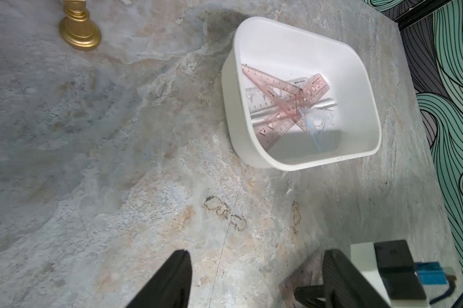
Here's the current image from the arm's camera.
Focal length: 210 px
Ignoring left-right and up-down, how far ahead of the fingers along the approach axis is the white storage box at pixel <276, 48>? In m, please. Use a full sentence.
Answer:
The along-axis distance from the fingertips to the white storage box at pixel <276, 48> works out to 0.25 m.
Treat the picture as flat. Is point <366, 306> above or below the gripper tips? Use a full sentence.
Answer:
Point <366, 306> appears below the gripper tips in the picture.
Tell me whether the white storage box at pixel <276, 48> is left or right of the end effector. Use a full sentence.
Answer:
To grasp the white storage box at pixel <276, 48>, the jaws have to slide right.
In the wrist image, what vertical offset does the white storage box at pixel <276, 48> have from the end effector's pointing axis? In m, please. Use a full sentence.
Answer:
On the wrist cam picture, the white storage box at pixel <276, 48> is away from where the fingers aim, vertically, by 0.06 m up.
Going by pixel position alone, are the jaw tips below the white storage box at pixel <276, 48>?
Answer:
Yes.
